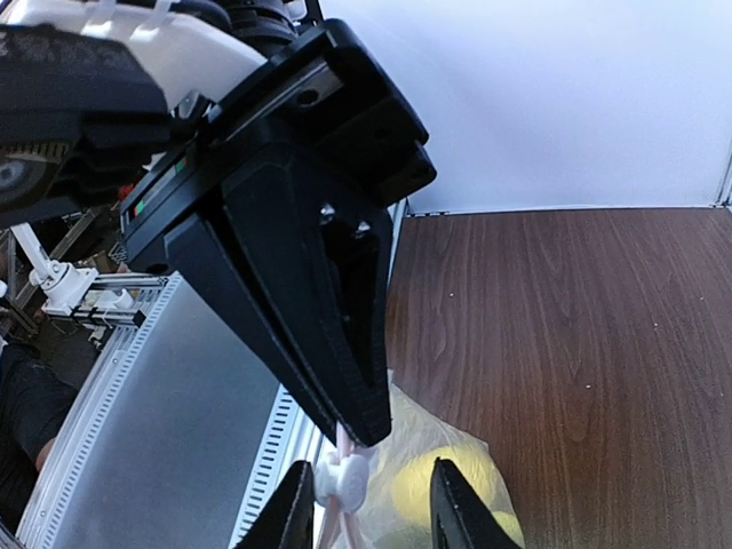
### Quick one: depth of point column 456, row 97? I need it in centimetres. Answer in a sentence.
In camera coordinates, point column 456, row 97 has a depth of 60.5 centimetres.

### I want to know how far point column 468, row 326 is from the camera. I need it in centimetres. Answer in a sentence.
Point column 468, row 326 sits 53.4 centimetres from the camera.

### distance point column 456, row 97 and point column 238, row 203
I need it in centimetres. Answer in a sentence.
The distance separating point column 456, row 97 and point column 238, row 203 is roughly 61.3 centimetres.

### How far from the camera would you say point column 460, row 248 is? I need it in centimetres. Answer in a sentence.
The distance between the lens and point column 460, row 248 is 64.9 centimetres.

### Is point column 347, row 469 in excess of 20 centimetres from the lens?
no

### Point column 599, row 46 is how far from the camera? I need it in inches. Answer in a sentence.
From the lens, point column 599, row 46 is about 19.0 inches away.

